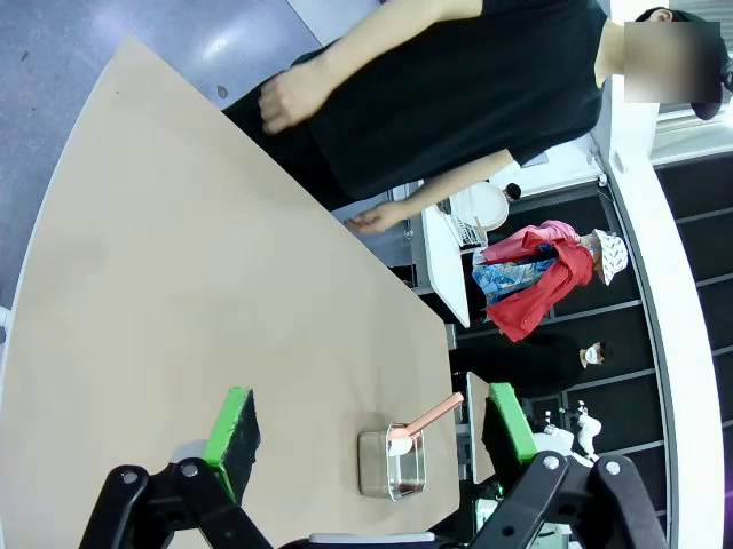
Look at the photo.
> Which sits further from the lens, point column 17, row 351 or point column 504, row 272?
Point column 504, row 272 is the farther one.
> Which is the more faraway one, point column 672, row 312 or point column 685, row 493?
I'd go with point column 672, row 312.
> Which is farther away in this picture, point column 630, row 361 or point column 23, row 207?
Probably point column 630, row 361.
